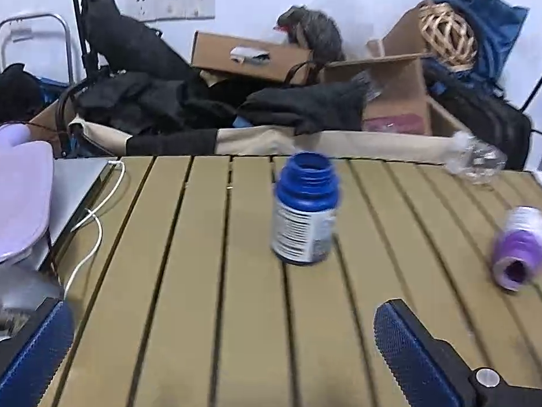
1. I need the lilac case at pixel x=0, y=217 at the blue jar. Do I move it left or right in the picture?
Right
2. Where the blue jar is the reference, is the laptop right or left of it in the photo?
Left
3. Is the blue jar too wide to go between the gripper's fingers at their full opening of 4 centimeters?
Yes
